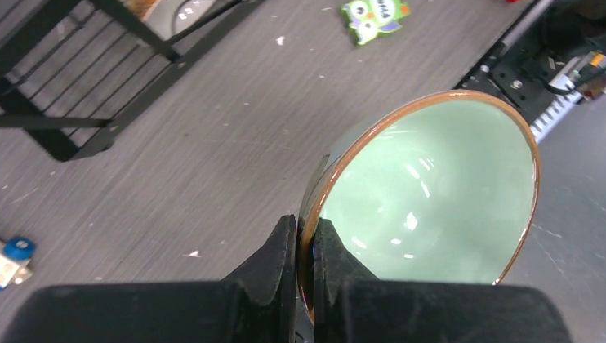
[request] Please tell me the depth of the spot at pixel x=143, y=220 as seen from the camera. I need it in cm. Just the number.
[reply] 43.1
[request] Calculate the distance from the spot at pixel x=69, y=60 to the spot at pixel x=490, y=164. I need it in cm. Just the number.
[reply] 43.3
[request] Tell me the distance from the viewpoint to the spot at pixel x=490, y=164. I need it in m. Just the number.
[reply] 0.162
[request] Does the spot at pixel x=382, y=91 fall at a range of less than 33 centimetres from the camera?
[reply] No
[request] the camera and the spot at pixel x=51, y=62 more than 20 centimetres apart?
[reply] Yes
